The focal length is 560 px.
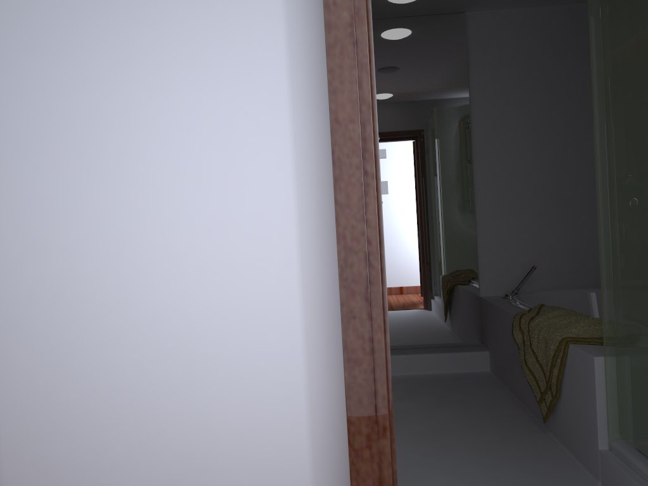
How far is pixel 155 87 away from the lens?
1.13 metres

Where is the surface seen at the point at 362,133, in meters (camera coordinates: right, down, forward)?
(0.07, -0.21, 1.06)

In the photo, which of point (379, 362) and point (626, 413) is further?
point (626, 413)

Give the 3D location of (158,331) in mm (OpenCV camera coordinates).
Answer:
(-336, 180, 1139)

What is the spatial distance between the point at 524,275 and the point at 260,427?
296cm

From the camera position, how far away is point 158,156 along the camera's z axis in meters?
1.13

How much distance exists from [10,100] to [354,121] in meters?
0.71

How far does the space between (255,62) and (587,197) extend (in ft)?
10.4

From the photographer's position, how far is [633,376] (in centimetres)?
181

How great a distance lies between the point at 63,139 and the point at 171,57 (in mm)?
276

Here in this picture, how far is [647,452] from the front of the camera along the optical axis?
175cm

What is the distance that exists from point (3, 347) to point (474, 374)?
2.88 meters

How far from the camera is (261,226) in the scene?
3.69ft

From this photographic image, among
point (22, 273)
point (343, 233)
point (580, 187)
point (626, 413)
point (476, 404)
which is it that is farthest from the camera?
point (580, 187)

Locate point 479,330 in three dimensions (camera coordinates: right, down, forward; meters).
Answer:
(1.03, 0.58, 3.71)

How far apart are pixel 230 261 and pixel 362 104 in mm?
403

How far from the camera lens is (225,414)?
114 centimetres

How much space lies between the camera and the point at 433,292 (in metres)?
3.72

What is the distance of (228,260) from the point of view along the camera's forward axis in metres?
1.13

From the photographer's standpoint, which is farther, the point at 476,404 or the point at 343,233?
the point at 476,404

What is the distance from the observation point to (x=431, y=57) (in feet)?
12.1

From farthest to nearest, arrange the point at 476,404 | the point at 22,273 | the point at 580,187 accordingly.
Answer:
1. the point at 580,187
2. the point at 476,404
3. the point at 22,273

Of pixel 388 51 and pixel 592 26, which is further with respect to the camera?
pixel 388 51
